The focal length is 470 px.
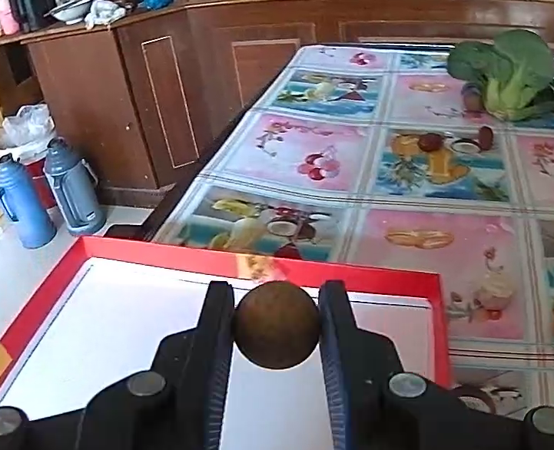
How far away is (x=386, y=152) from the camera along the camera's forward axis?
17.94 inches

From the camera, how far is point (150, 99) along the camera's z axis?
150.0 cm

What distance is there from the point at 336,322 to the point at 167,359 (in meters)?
0.038

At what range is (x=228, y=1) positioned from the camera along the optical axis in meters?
1.310

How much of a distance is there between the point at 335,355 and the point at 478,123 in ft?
1.511

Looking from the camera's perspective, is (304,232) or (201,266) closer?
(201,266)

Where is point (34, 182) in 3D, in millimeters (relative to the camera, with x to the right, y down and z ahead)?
(-893, -141, 1575)

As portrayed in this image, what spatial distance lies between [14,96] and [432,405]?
7.084 feet

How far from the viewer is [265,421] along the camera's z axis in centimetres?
24.1

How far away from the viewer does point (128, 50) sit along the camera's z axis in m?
1.369

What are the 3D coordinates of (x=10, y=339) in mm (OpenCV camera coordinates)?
(-167, 76, 260)

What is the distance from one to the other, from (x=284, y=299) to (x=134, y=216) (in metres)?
1.654

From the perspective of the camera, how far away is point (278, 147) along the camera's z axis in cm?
47.5

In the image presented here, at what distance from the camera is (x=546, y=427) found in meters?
0.067

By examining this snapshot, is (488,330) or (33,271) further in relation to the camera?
(33,271)

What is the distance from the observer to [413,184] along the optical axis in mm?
409

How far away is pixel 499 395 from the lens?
0.238 meters

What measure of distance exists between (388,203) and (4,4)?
5.316ft

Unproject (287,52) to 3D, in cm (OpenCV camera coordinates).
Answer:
(3.3, -52.3, 137.3)

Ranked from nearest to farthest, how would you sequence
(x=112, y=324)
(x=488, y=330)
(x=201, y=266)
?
(x=488, y=330)
(x=112, y=324)
(x=201, y=266)

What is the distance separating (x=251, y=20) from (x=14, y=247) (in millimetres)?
1209

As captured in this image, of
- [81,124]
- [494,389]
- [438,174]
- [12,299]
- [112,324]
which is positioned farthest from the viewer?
[81,124]
